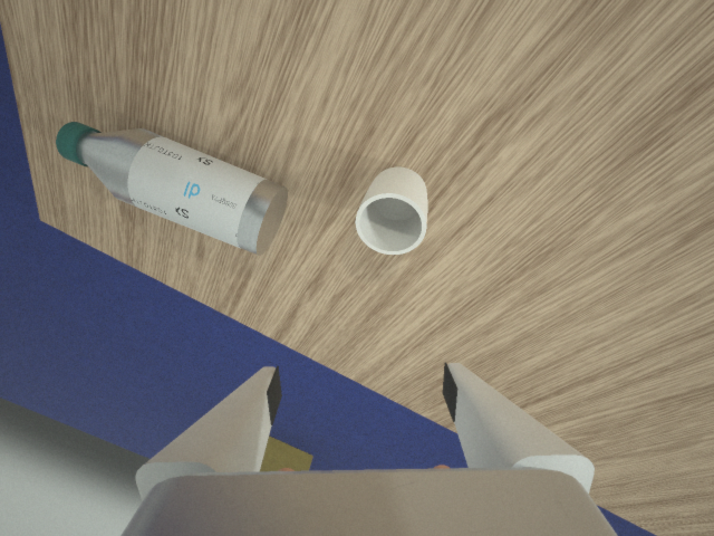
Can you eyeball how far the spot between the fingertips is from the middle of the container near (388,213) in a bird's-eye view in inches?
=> 0.2 in
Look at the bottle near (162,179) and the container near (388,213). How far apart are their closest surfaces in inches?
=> 2.5 in
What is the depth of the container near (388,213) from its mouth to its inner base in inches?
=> 1.6 in
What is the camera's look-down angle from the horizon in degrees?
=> 49 deg
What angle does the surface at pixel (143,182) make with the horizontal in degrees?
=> 22 deg
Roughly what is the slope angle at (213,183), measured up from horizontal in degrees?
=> 58 deg
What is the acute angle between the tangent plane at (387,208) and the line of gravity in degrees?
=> 90 deg
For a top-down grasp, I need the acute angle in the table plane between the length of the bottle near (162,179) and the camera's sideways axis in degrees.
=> 19 deg
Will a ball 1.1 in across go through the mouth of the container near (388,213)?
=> yes
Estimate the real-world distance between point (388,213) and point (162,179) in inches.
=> 6.5 in
